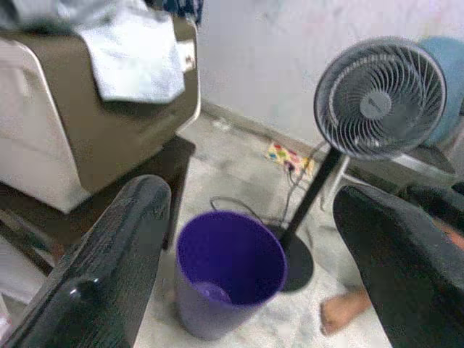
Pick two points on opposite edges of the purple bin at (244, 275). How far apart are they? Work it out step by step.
Actual size ~ 26.1 cm
Opposite edges: (177, 275), (286, 275)
Size in pixels = 286 - 177 = 109 px
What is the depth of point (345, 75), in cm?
64.9
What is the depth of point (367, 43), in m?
0.61
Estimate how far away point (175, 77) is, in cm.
48.5
